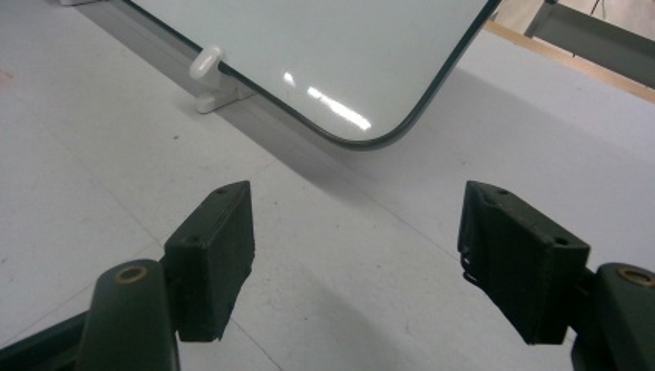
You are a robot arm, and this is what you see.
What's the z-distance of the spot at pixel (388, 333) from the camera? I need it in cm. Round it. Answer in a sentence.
In camera coordinates, the spot at pixel (388, 333) has a depth of 14 centimetres.
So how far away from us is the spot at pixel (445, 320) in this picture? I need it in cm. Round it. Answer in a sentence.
Along the camera's viewing axis, the spot at pixel (445, 320) is 15 centimetres out.
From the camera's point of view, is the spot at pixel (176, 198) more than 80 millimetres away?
yes
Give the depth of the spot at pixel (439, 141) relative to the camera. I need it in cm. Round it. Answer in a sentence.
From where the picture was taken, the spot at pixel (439, 141) is about 23 centimetres away.
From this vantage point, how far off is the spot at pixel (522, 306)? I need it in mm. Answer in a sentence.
The depth of the spot at pixel (522, 306) is 74 millimetres.
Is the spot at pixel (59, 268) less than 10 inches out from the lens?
yes
